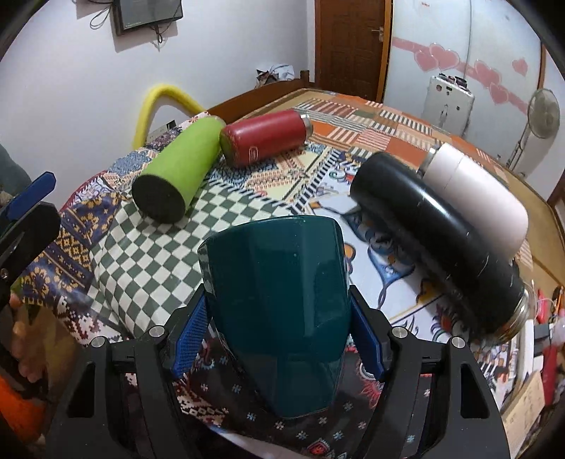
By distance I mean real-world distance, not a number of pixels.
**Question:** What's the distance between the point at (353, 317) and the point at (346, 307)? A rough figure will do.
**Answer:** 10 millimetres

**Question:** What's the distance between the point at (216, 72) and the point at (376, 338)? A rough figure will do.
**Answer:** 1670 millimetres

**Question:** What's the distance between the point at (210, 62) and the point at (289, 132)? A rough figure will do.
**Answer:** 1396 millimetres

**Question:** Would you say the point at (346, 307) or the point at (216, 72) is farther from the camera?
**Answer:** The point at (216, 72)

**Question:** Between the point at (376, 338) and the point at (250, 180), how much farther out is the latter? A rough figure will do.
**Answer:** 179 millimetres

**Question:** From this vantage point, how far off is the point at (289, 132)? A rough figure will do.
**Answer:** 252 millimetres

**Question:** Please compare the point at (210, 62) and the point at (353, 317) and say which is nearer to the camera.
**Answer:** The point at (353, 317)

